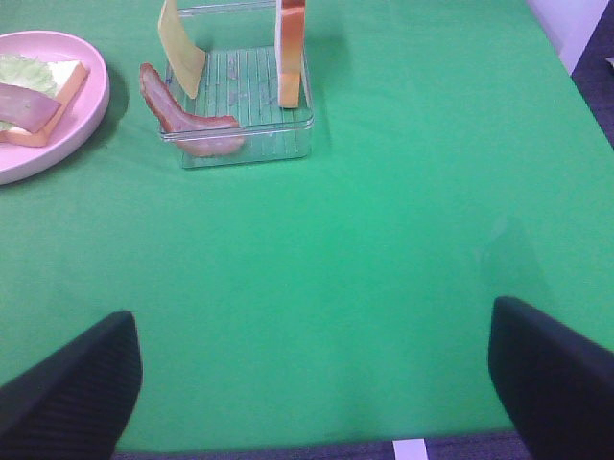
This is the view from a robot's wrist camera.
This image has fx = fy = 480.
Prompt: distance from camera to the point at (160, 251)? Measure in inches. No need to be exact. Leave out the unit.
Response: 15

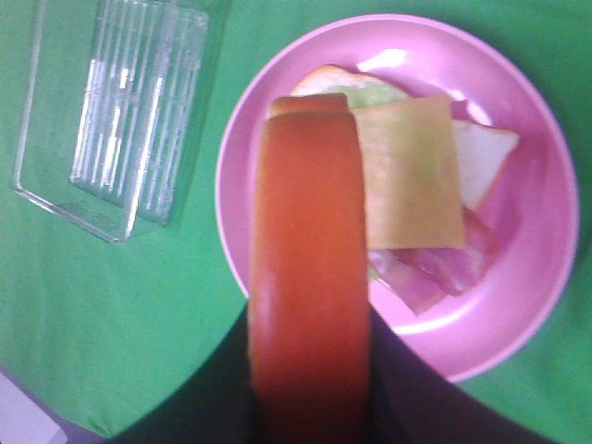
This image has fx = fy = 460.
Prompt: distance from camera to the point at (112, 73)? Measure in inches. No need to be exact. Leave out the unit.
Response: 15

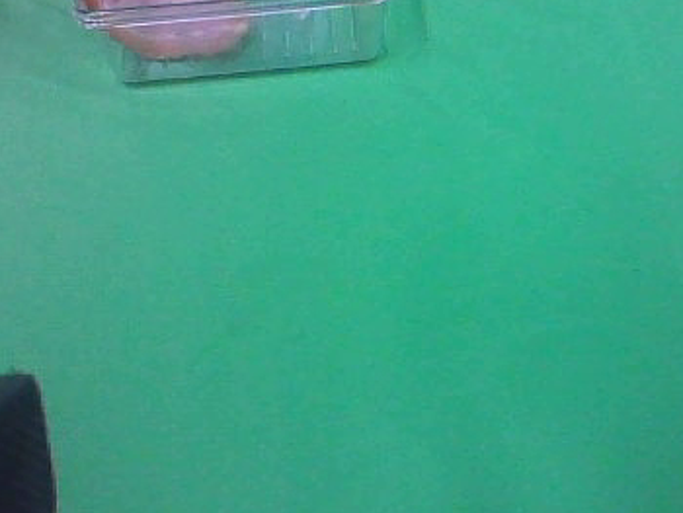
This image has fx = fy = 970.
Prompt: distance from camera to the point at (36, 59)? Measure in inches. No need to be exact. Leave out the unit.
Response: 18

